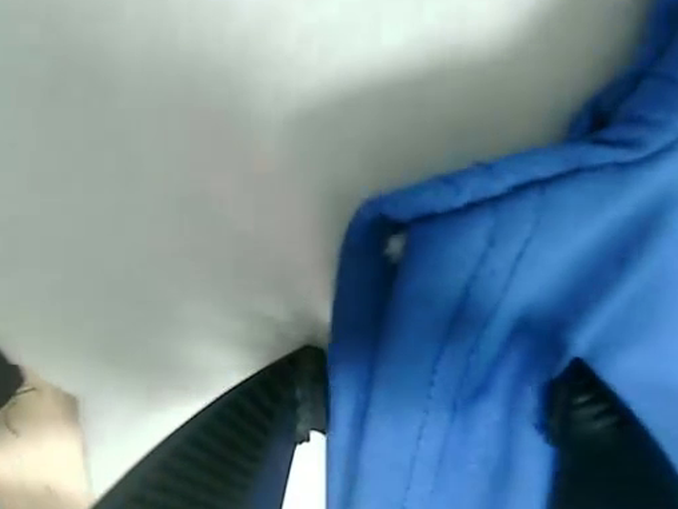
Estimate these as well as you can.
nearest pick (the point at (182,357), the point at (349,99)) = The point at (349,99)
distance from camera to the point at (358,380) = 129 millimeters
the point at (331,305)–the point at (349,99) distance = 41 millimeters
distance the point at (510,7) to the point at (587,404) = 72 millimeters
the point at (331,305) depth (from camera) = 125 millimeters
measured distance the point at (358,380) to the point at (182,357) = 39 millimeters
the point at (510,7) distance to camera = 108 millimeters
